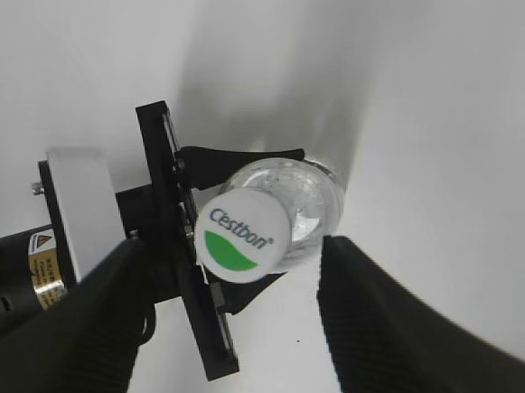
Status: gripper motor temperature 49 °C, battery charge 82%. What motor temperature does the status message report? 49 °C
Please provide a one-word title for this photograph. Bottle
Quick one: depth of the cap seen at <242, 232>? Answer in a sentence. The camera is 0.155 metres from the cap seen at <242, 232>.
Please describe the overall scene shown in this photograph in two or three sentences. A clear bottle with a white cap, marked with the word "Cestbon" and a green shape, is seen from above between the black jaws of a gripper. The background is a plain, pale grey surface with soft shadows. Part of the device, including a light-coloured block and a dark cylinder with a gold band, is visible on the left.
